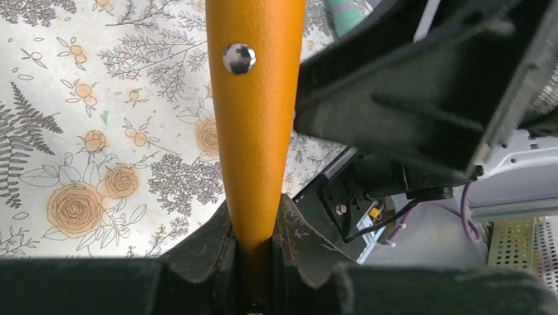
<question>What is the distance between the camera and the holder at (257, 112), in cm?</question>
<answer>8.1</answer>
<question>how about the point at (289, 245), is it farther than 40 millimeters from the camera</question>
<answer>yes</answer>
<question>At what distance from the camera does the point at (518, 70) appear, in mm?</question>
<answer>142</answer>
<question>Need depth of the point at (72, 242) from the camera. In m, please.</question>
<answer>0.258</answer>
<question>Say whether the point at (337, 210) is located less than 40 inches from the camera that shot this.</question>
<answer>yes</answer>
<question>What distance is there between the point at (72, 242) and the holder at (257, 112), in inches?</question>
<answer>9.6</answer>
